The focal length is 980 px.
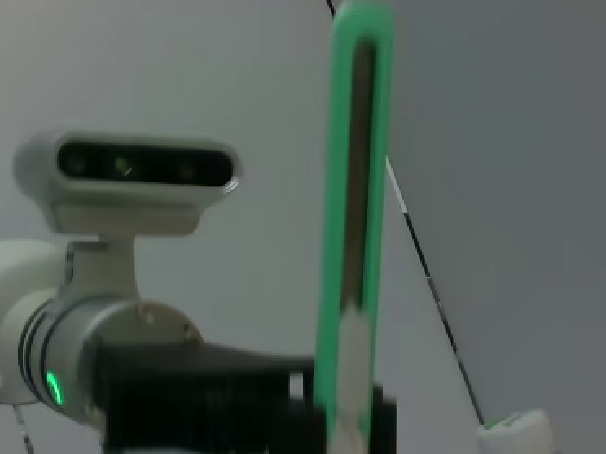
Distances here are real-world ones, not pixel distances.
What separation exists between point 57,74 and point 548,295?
0.46 m

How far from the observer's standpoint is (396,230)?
964 mm

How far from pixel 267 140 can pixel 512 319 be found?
27.6 cm

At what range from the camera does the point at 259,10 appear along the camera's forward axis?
3.121 ft

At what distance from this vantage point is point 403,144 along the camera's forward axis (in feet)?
3.08

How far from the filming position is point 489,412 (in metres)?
0.94

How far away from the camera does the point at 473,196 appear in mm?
864

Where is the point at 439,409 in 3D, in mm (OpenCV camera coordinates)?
(130, 174, 949)

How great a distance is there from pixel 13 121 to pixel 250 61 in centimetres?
22.9

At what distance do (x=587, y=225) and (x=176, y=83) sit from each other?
0.39 m

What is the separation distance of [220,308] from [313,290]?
92 mm

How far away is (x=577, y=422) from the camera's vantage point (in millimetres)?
829

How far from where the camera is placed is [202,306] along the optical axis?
2.905 ft

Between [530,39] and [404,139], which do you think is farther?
[404,139]

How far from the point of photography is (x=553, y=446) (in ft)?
1.41

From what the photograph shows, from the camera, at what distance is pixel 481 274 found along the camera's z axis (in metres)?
0.89

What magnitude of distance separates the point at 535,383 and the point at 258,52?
39.5cm

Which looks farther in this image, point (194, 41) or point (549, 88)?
point (194, 41)

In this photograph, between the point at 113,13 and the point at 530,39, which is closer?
the point at 530,39

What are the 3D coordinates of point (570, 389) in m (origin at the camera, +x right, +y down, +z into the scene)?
(0.219, 0.134, 0.823)

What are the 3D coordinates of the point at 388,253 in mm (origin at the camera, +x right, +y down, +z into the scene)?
(82, 25, 958)
